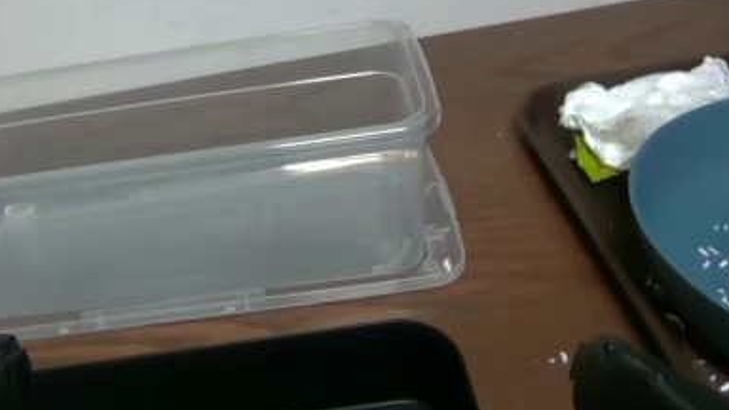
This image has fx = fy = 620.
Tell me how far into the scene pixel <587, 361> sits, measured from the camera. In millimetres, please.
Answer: Looks like 97 mm.
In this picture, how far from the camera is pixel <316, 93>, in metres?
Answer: 0.39 m.
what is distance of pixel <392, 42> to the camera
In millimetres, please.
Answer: 348 mm or so.
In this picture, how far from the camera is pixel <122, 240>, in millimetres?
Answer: About 312 mm.
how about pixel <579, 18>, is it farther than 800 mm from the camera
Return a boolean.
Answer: false
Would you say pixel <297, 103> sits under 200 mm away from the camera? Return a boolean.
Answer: false
